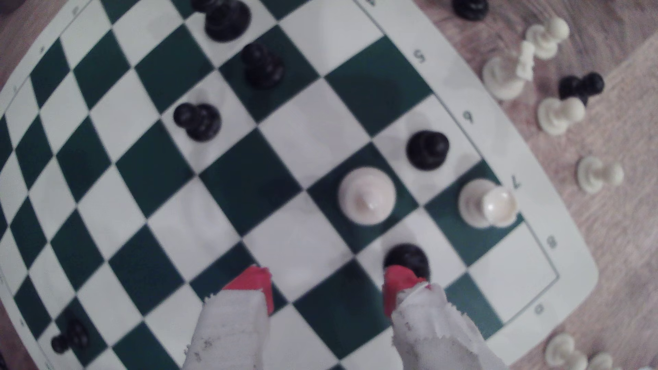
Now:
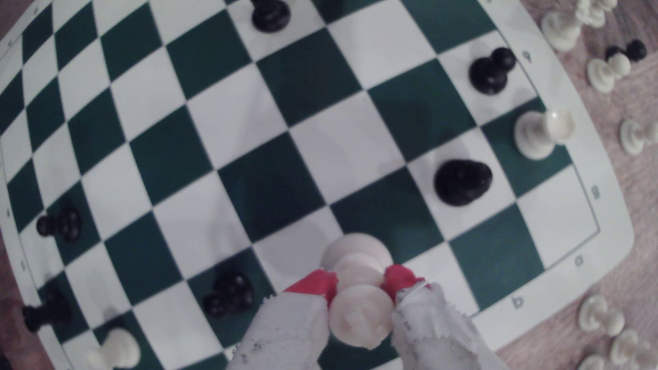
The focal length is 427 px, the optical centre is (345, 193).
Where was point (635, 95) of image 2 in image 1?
[595, 125]
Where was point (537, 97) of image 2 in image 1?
[481, 160]
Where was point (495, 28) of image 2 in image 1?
[431, 92]
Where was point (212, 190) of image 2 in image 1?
[189, 299]
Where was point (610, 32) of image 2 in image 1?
[564, 59]
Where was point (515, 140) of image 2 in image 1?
[461, 212]
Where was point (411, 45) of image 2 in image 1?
[344, 133]
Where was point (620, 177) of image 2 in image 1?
[579, 219]
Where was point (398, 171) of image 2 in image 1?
[348, 263]
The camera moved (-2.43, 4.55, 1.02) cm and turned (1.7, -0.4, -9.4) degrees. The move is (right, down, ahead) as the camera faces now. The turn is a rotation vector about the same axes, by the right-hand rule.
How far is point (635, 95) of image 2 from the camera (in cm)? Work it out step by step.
In image 1: (595, 125)
Lens distortion: too large to triangulate
Estimated depth ≈ 17.1 cm
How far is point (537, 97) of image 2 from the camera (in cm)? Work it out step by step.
In image 1: (481, 160)
Lens distortion: too large to triangulate
Estimated depth ≈ 17.3 cm
